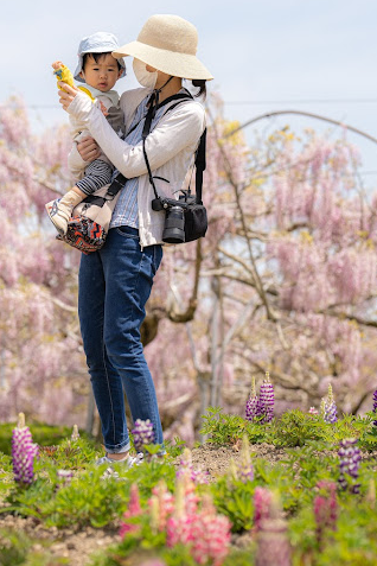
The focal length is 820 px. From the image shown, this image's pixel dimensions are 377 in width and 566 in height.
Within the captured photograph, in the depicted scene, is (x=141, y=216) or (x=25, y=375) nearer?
(x=141, y=216)

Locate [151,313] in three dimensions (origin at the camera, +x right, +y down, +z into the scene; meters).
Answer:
(-0.63, 0.52, 13.79)

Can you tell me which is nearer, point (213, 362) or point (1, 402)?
point (213, 362)

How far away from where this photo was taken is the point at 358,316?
16.9m

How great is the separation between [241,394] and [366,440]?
14.0 meters

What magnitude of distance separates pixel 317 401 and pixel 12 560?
546 inches

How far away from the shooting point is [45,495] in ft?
12.7

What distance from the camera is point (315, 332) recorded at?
1661cm

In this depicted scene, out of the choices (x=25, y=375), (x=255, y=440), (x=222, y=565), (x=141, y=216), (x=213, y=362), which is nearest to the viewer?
(x=222, y=565)

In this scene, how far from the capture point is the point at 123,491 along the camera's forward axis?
3.75m

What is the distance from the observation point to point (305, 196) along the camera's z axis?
53.9 ft

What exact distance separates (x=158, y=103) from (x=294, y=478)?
230 centimetres

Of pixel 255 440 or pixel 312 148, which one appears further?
pixel 312 148

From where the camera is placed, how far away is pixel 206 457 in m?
5.27

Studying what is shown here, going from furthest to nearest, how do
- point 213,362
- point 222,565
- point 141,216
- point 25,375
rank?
point 25,375 > point 213,362 > point 141,216 > point 222,565

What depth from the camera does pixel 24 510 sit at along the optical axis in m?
3.81

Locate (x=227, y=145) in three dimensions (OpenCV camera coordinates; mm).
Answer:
(723, -2562, 15620)

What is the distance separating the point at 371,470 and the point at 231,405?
1510 centimetres

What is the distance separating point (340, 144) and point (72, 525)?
13.6m

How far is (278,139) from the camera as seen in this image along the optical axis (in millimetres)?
16244

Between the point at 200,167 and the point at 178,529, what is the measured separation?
8.00 feet

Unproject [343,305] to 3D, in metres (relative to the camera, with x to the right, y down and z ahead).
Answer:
(3.14, 0.46, 16.65)

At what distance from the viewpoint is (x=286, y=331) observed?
1865cm
